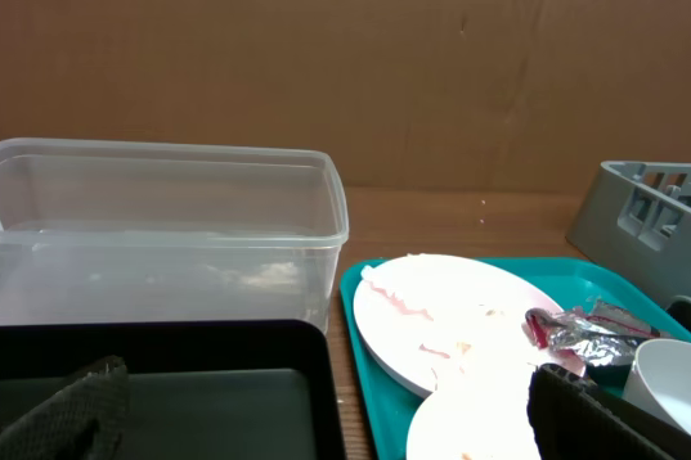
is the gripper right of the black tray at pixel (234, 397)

yes

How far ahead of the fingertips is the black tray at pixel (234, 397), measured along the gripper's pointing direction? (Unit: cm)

13.5

